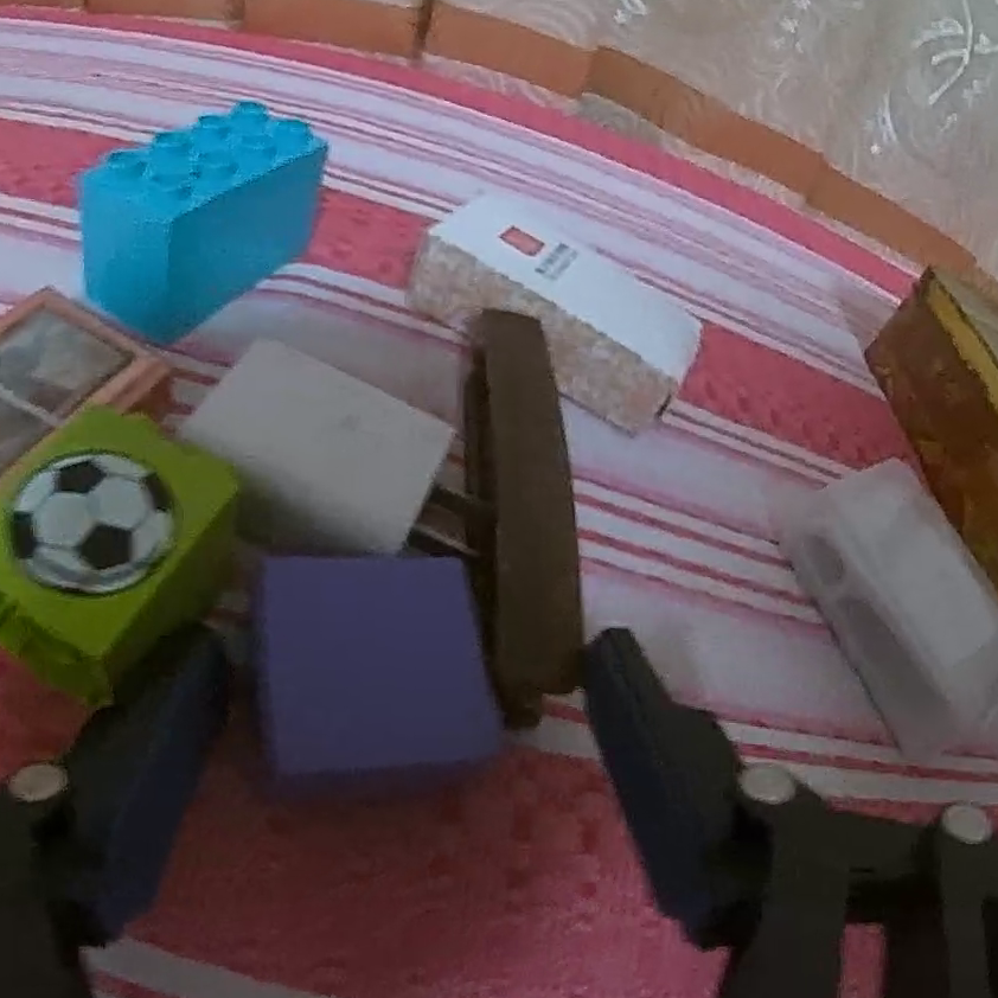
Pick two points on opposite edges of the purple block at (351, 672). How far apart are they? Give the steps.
True size ≈ 3.6 cm
Edge pixels: (257, 676), (483, 667)
Apparent size = √((483 - 257)² + (676 - 667)²) = 226 px
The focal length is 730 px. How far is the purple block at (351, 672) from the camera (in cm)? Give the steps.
Depth = focal length × true size / apparent size = 730 × 3.6 / 226 = 11.6 cm
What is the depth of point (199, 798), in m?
0.109
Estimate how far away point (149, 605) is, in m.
0.100
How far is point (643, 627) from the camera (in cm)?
15.4
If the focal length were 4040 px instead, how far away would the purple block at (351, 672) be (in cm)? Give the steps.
Depth = focal length × true size / apparent size = 4040 × 3.6 / 226 = 64.4 cm
